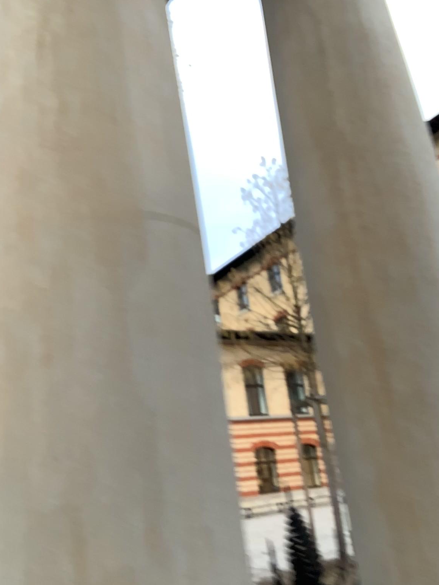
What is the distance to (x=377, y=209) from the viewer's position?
4.51ft

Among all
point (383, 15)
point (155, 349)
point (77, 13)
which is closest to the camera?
point (155, 349)

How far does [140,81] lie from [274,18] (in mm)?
795

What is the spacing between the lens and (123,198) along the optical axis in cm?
95

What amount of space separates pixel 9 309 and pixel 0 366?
86mm

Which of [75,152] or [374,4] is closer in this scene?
[75,152]

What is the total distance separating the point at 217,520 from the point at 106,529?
16 centimetres

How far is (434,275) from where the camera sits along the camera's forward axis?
1323mm

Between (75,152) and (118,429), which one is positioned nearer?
(118,429)

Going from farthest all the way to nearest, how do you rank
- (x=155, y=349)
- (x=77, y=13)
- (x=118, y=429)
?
(x=77, y=13) → (x=155, y=349) → (x=118, y=429)

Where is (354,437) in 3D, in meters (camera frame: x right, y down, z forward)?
(0.29, 0.31, 1.31)

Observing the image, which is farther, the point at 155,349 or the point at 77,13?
the point at 77,13

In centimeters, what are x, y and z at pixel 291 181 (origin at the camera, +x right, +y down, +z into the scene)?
(18, -28, 155)

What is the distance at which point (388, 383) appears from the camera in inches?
50.0

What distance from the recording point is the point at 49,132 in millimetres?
988

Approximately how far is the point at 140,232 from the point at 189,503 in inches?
15.7

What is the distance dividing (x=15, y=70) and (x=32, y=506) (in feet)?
2.38

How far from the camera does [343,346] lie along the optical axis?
1.36 metres

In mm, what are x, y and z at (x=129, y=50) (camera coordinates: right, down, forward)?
(-159, -429, 1072)

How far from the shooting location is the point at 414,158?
143 cm

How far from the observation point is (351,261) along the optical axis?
138 cm

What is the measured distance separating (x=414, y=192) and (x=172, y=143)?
2.06ft

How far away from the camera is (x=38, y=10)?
108cm
